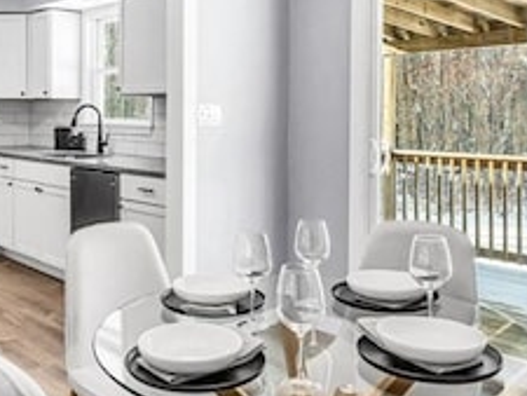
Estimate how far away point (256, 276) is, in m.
1.905
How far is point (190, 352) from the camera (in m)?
1.569
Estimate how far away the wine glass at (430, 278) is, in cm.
173.1
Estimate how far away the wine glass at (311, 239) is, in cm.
192.7
